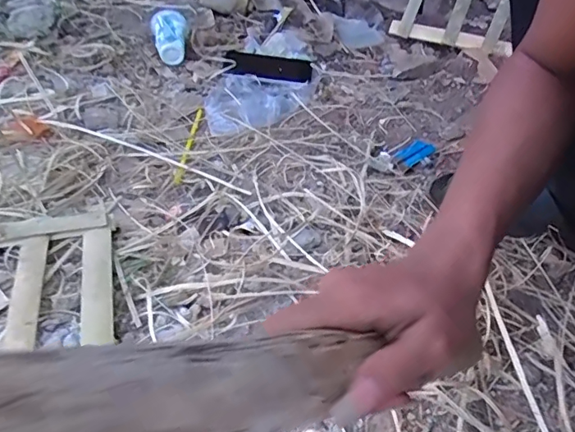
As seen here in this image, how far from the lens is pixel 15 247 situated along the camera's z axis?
1.722 ft

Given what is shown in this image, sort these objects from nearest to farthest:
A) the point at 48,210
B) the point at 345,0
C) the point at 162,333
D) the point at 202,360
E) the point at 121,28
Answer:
the point at 202,360, the point at 162,333, the point at 48,210, the point at 121,28, the point at 345,0

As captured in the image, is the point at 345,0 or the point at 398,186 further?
the point at 345,0

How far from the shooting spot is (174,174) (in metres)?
0.673

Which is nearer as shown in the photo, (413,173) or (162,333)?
(162,333)

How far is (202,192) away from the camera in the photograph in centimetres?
63.1

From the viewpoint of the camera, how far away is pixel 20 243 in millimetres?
529

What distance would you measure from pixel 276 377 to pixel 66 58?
87.6 cm

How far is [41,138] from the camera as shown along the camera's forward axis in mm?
719

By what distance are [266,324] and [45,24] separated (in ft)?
3.262

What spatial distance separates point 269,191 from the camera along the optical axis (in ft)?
2.082

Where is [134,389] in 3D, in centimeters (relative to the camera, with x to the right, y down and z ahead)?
(-4.3, 4.8, 13.9)

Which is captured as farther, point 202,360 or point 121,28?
point 121,28

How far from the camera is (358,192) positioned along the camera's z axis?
627mm

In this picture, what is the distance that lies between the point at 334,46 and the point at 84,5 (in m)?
0.558

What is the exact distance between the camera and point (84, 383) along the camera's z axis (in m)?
0.132

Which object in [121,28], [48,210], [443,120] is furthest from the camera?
[121,28]

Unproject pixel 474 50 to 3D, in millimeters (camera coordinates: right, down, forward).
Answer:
(366, -324, 940)

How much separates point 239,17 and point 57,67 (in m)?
0.383

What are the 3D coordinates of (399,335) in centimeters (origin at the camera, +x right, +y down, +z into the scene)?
(5.7, 6.1, 24.8)

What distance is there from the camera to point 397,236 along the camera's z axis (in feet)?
1.883

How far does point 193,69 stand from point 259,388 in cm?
80.9

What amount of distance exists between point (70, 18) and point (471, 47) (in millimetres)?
816
